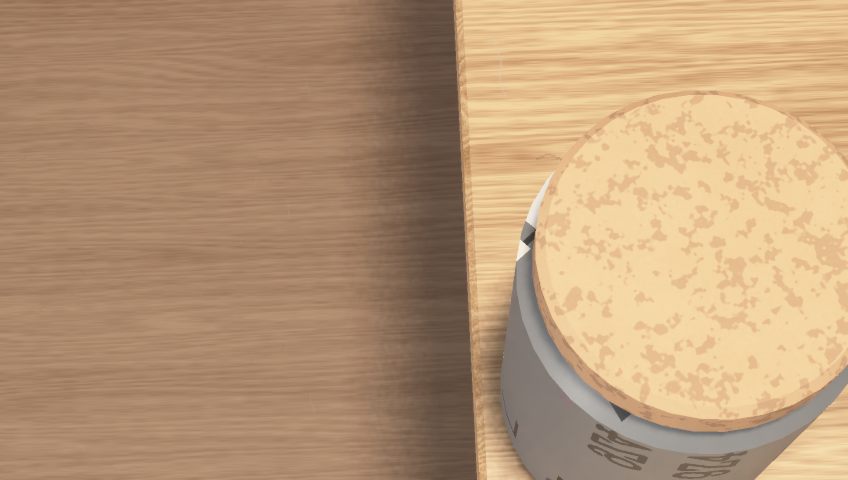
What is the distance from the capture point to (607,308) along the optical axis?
30.1 centimetres

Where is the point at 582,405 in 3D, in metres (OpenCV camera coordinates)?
(0.033, 0.034, 0.314)

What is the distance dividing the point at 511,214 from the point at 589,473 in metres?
0.103

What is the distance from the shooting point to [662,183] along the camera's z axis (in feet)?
1.015

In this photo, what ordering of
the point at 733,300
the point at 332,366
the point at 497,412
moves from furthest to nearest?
the point at 332,366, the point at 497,412, the point at 733,300

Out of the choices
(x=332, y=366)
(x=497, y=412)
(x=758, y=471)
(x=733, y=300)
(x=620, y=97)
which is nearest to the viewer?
(x=733, y=300)

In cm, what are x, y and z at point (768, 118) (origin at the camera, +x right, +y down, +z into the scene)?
(7.1, -2.5, 31.4)

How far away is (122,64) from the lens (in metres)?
1.180

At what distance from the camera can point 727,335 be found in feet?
0.979

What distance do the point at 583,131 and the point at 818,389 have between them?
0.166m

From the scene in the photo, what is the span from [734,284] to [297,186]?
2.815 feet

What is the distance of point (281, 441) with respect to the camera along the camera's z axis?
1079 mm

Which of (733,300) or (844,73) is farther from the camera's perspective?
(844,73)

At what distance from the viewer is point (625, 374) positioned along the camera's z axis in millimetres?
296

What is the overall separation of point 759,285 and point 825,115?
0.162 metres

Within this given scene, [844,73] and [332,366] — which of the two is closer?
[844,73]

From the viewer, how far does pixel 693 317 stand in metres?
0.300

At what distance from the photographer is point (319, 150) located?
3.785 feet

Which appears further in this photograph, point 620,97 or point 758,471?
point 620,97

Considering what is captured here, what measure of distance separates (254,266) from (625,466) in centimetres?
80.6

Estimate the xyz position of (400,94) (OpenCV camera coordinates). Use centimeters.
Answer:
(-1.8, -11.1, 116.9)

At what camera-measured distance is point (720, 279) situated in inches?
11.90

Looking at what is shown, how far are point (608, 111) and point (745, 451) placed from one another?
16.0 centimetres
